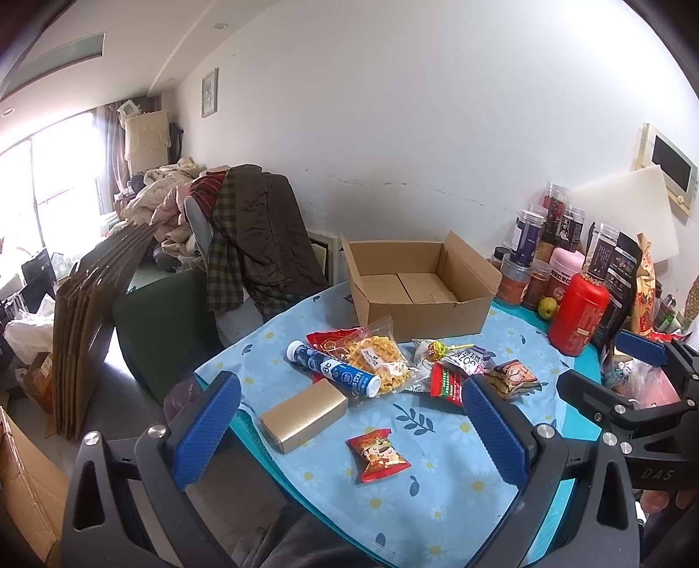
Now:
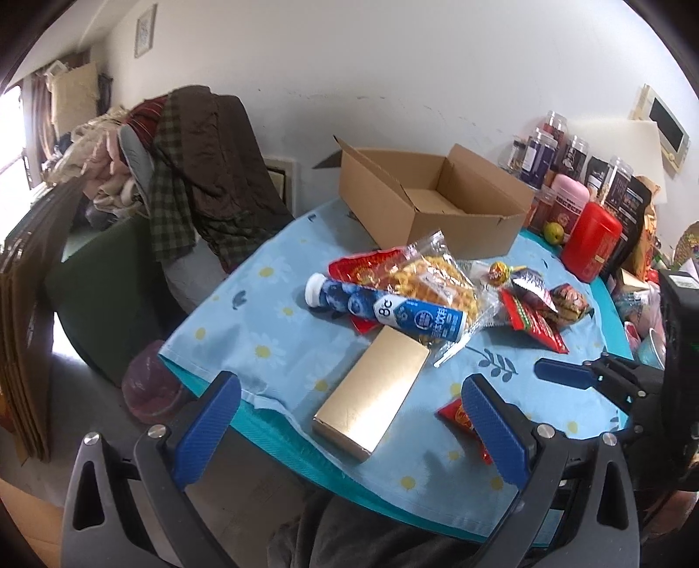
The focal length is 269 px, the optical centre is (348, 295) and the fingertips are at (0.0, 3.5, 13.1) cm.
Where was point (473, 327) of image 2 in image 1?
[398, 389]
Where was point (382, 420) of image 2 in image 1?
[296, 429]
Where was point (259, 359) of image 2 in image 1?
[245, 383]
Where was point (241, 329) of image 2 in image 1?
[241, 366]
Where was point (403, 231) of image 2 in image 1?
[365, 315]
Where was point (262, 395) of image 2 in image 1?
[242, 402]
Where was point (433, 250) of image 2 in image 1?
[379, 331]
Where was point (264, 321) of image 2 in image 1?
[256, 364]
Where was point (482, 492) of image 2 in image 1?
[359, 504]
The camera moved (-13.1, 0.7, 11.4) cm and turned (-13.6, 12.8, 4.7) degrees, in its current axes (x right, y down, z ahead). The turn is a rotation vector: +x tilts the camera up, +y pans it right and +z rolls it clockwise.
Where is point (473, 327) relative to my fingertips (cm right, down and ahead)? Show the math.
Same point in image 1: (398, 389)
Lens distortion: small
Corrected for the turn = (398, 389) rotated by (13.6, -12.8, -4.7) degrees = (341, 319)
Parallax in x = 341 - 473 = -132 px
Pixels from centre = 341 - 348 = -7 px
Depth = (focal length × move right - pixels from centre × move ahead) / parallax = (269 × (-13.1) - (-7) × 11.4) / (-132) = (-3523.9 - (-79.8)) / (-132) = -3444.1 / (-132) = 26.1 cm
Right of the camera ≈ 13.2 cm
Down from the camera ≈ 3.3 cm
From the fingertips = (right, down, depth) - fingertips = (13.2, 3.3, 26.1) - (0.0, 3.5, 13.1) = (13.2, -0.2, 13.0) cm
Between the fingers? no
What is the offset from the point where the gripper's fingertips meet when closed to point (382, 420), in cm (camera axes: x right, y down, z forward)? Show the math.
Same point in image 1: (296, 429)
Lens distortion: too large to triangulate
Depth ≈ 15.9 cm
Right of the camera ≈ 2.2 cm
Down from the camera ≈ 8.1 cm
From the fingertips = (right, down, depth) - fingertips = (2.2, 8.1, 15.9) - (0.0, 3.5, 13.1) = (2.2, 4.6, 2.8) cm
Between the fingers? no
